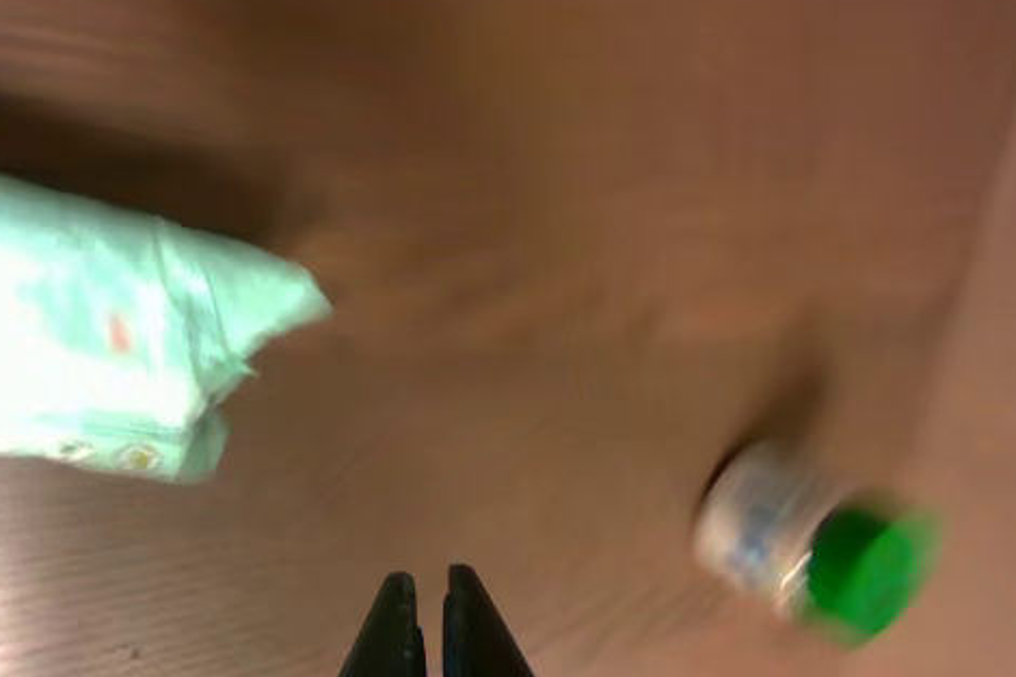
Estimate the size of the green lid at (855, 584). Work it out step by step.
Physical span ~ 5.4 cm
Opposite edges: (836, 623), (889, 517)
Span in pixels = sqrt((889 - 836)**2 + (623 - 517)**2) = 119 px
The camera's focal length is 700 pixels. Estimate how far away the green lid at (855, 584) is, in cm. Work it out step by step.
Distance = focal length * physical span / span in pixels = 700 * 5.4 / 119 = 31.8 cm
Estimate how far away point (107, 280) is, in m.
0.175
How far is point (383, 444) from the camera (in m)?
0.274
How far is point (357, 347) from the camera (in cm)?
25.7
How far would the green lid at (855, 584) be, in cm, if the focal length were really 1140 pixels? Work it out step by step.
Distance = focal length * physical span / span in pixels = 1140 * 5.4 / 119 = 51.7 cm
